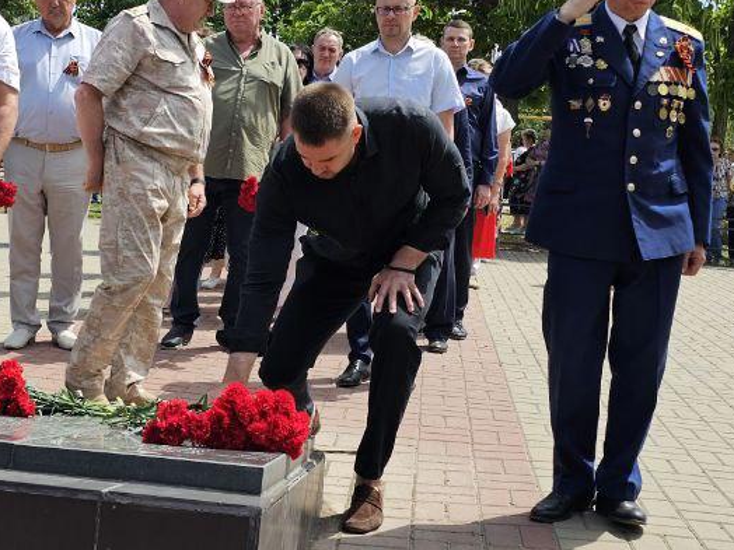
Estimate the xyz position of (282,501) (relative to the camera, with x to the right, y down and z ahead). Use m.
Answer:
(-0.22, 0.57, 3.39)

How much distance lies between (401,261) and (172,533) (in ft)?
6.25

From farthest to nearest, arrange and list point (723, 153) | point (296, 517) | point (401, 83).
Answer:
point (723, 153) > point (401, 83) > point (296, 517)

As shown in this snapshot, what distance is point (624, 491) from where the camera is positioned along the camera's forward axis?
208 inches

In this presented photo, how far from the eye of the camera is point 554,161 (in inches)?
206

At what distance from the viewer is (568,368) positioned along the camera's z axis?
5.21 metres

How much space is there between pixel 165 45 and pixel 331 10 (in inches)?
981

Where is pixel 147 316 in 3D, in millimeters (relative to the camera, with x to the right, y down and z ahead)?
(-990, 189, 5981)

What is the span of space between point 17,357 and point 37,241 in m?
0.75

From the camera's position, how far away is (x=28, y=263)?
7.96m

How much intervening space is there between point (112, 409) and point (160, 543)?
1.18 meters

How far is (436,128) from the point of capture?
4.68 meters

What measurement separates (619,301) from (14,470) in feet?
9.13

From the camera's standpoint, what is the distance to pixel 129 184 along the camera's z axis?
570 centimetres

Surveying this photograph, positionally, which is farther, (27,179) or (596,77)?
(27,179)

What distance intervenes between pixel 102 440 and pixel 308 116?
1.27 m

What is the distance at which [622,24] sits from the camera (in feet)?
17.0

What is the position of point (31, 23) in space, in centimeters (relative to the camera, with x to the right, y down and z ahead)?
(-201, -151, 787)

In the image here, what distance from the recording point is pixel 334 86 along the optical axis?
419 centimetres

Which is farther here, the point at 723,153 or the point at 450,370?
the point at 723,153

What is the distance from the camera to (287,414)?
3.69m

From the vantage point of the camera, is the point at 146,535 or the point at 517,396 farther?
the point at 517,396

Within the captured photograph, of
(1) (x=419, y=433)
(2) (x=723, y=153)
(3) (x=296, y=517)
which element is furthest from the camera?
(2) (x=723, y=153)
